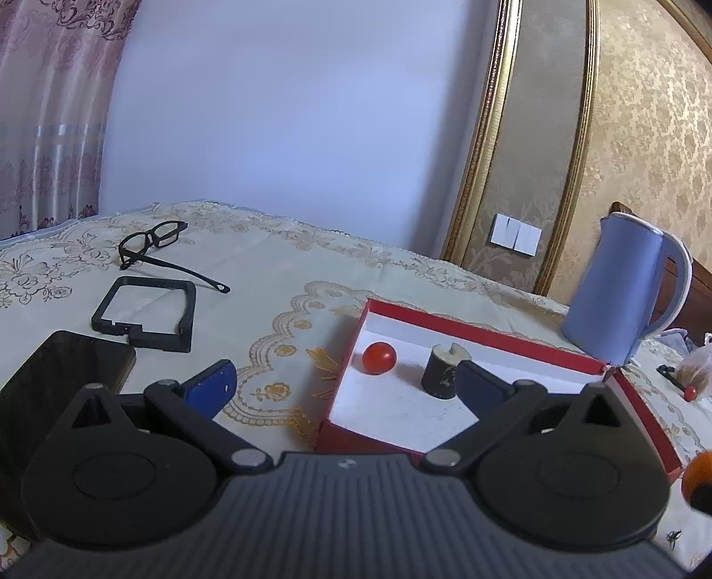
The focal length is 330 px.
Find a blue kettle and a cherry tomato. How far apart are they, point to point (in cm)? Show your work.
Blue kettle: at (623, 285), depth: about 37.5 cm
Cherry tomato: at (378, 357), depth: about 26.0 cm
Offset in the image plane: about 40.1 cm
Depth offset = 37.5 - 26.0 = 11.5 cm
Distance = sqrt(offset in the image plane^2 + depth offset^2) = sqrt(40.1^2 + 11.5^2) = 41.7 cm
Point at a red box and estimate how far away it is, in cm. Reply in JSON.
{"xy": [489, 332], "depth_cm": 31.9}
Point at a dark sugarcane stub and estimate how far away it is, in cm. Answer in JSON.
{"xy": [442, 372], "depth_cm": 24.2}
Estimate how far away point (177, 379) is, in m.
0.20
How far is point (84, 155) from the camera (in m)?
0.85
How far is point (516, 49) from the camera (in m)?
0.73
